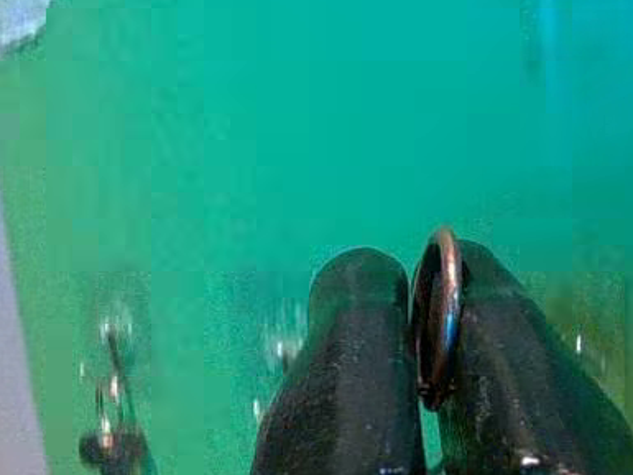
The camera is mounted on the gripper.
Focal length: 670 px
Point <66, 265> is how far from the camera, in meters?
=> ~0.280 meters
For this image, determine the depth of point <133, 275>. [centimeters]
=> ~24.5 centimeters
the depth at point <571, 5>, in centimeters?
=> ~12.4 centimeters
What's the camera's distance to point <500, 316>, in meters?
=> ~0.074 meters
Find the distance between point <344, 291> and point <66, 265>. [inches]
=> ~8.9 inches
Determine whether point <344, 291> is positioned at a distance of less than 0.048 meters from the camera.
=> nope
